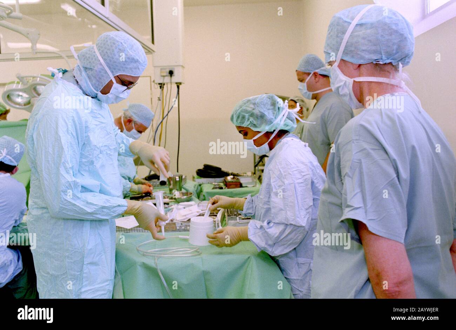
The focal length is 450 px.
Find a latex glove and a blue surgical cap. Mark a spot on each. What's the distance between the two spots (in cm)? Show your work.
Latex glove: at (146, 217), depth ≈ 171.4 cm
Blue surgical cap: at (370, 37), depth ≈ 118.5 cm
Offset in the image plane ≈ 86.9 cm
Depth offset = 171.4 − 118.5 = 52.9 cm
Distance = √(offset in the image plane² + depth offset²) = √(86.9² + 52.9²) = 101.7 cm
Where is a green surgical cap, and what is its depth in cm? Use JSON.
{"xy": [261, 114], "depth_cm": 176.0}
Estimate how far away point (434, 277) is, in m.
1.172
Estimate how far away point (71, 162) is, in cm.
145.6
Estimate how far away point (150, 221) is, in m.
1.734
